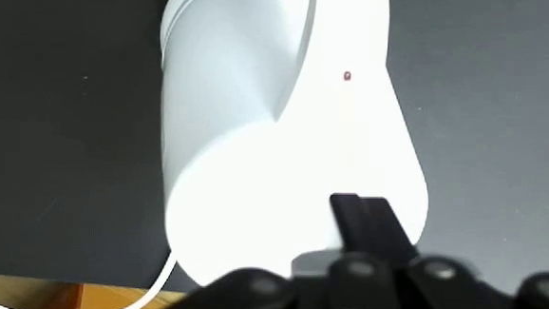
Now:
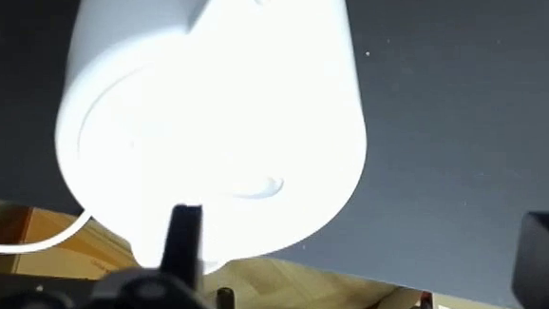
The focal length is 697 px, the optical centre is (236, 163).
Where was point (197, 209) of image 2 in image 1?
moved
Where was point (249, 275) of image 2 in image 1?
hidden
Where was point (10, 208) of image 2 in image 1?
[63, 279]
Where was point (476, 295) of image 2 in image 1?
out of view
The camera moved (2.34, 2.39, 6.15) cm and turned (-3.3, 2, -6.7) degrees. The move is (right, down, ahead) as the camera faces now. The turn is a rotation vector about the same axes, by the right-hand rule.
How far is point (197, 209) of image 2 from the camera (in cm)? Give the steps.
Same point in image 1: it moved, so can't triangulate
Depth by eye ≈ 15.5 cm
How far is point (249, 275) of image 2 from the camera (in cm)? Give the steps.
Same point in image 1: hidden, so can't triangulate
Depth by eye ≈ 179.4 cm
